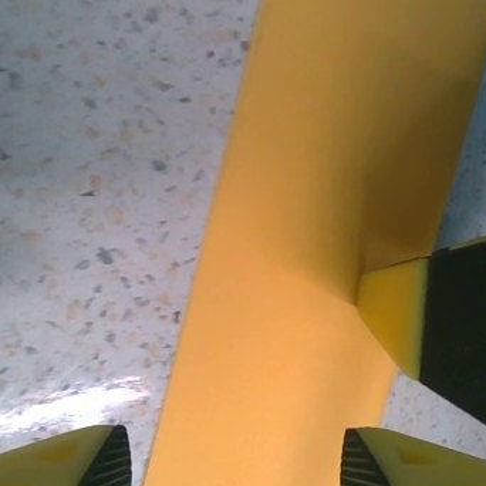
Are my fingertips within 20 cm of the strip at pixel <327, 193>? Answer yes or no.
Yes

